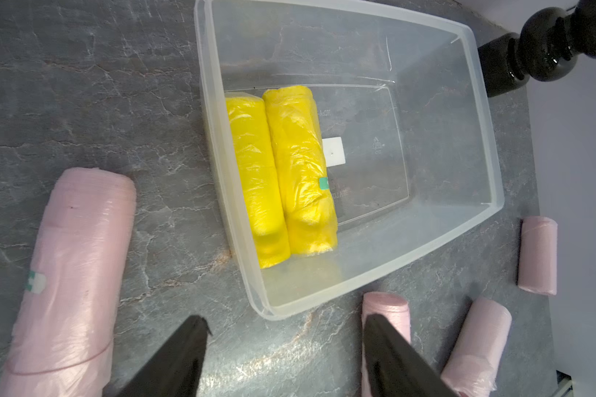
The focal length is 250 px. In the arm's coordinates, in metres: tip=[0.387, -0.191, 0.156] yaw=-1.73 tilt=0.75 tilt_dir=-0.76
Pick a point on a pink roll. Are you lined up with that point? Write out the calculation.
Pink roll: pixel (55, 376)
Going straight down, the gripper lands at: (207, 268)
Gap right in the image ≈ -0.089 m
Gap up in the image ≈ -0.041 m
Image right, in the arm's axes = (cos(yaw), sin(yaw)) = (cos(-1.73), sin(-1.73)) = (-0.159, -0.987)
Image up, in the arm's axes = (-sin(yaw), cos(yaw)) = (0.987, -0.159)
Move = gap right × image right + gap up × image up = -0.089 × (-0.159, -0.987) + (-0.041) × (0.987, -0.159) = (-0.026, 0.094) m
Goal = tip + move = (0.387, -0.191) + (-0.026, 0.094) = (0.361, -0.097) m
Distance to move = √((-0.026)² + 0.094²) = 0.098 m
Lined up (within 0.02 m)? 0.098 ≥ 0.02, so no
